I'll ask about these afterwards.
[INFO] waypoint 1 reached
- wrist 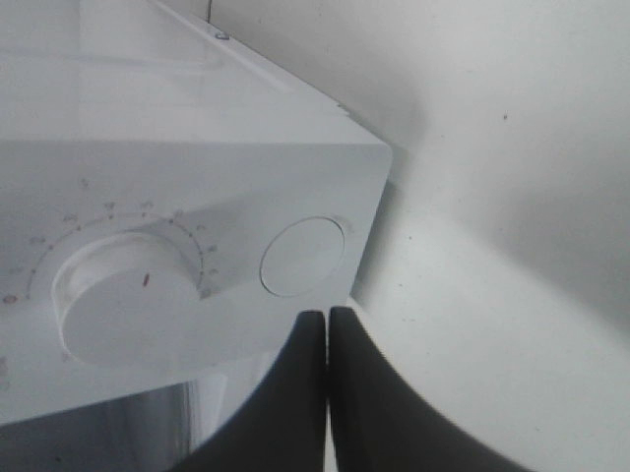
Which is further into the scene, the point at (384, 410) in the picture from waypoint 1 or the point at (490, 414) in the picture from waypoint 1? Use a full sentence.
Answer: Of the point at (384, 410) in the picture from waypoint 1 and the point at (490, 414) in the picture from waypoint 1, the one farther from the camera is the point at (490, 414) in the picture from waypoint 1.
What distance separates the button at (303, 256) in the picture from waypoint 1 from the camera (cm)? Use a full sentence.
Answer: The button at (303, 256) in the picture from waypoint 1 is at a depth of 17.8 centimeters.
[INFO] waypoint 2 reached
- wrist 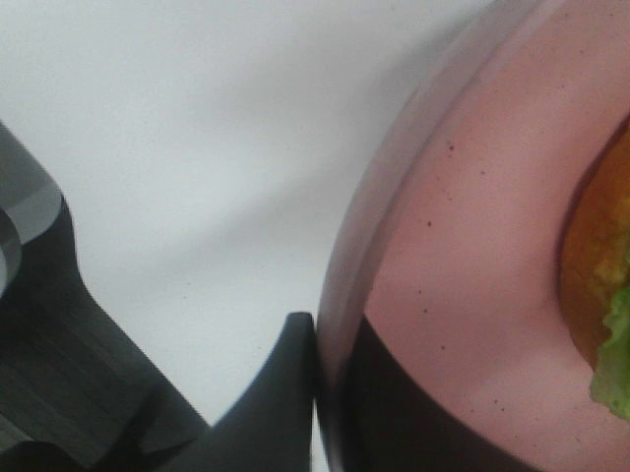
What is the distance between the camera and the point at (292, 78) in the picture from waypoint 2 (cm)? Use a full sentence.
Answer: The point at (292, 78) in the picture from waypoint 2 lies at roughly 21.2 centimeters from the camera.
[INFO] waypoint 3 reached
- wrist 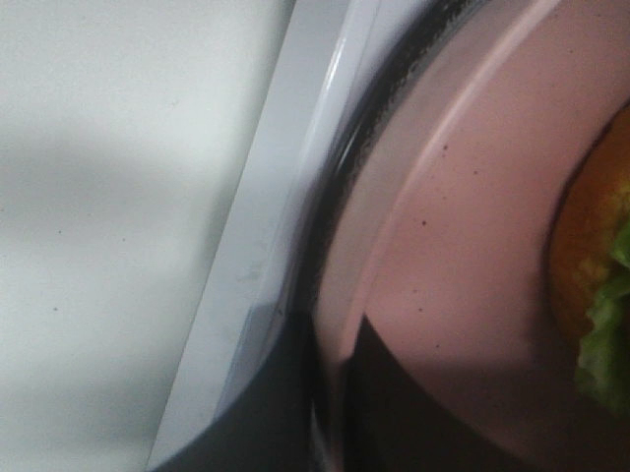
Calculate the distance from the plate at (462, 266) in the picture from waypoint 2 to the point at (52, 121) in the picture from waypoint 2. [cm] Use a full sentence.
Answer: From the plate at (462, 266) in the picture from waypoint 2 to the point at (52, 121) in the picture from waypoint 2 it is 16.9 centimeters.
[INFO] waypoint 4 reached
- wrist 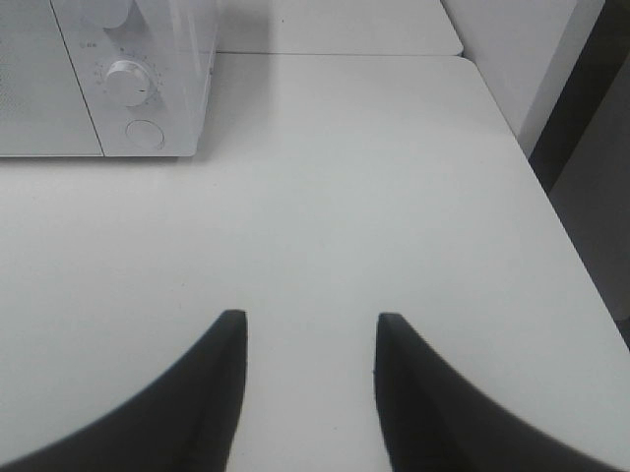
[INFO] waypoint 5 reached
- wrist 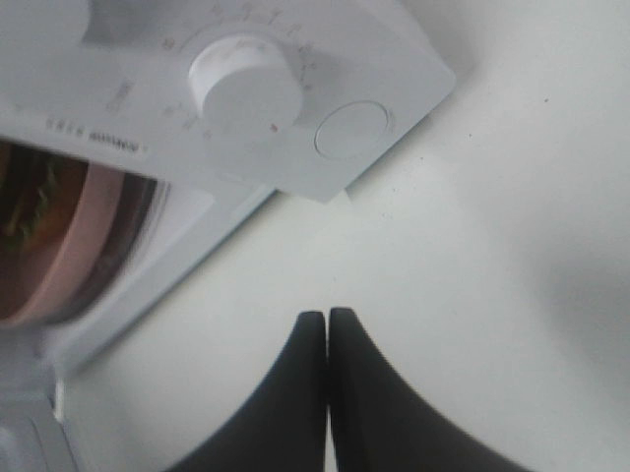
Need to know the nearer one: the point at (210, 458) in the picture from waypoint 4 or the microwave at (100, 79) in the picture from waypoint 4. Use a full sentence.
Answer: From the camera's viewpoint, the closer of the point at (210, 458) in the picture from waypoint 4 and the microwave at (100, 79) in the picture from waypoint 4 is the point at (210, 458) in the picture from waypoint 4.
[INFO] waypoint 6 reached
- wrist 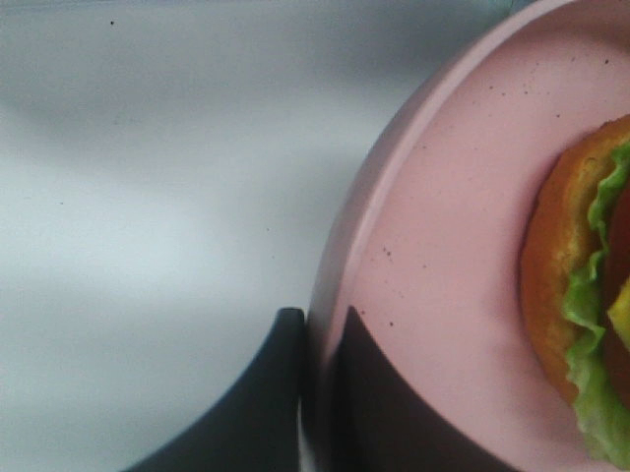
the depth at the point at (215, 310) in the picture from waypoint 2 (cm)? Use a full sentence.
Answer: The range from the camera to the point at (215, 310) in the picture from waypoint 2 is 25.2 centimeters.
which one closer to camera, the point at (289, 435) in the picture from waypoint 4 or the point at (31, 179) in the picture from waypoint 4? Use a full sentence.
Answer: Comparing the point at (289, 435) in the picture from waypoint 4 with the point at (31, 179) in the picture from waypoint 4, the nearer to the camera is the point at (289, 435) in the picture from waypoint 4.
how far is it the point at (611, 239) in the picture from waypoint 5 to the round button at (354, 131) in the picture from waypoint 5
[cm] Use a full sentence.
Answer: The real-world distance between the point at (611, 239) in the picture from waypoint 5 and the round button at (354, 131) in the picture from waypoint 5 is approximately 11.2 centimeters.
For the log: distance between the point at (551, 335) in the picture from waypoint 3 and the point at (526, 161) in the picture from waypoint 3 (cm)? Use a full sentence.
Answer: The estimated distance from the point at (526, 161) in the picture from waypoint 3 to the point at (551, 335) in the picture from waypoint 3 is 5.6 centimeters.
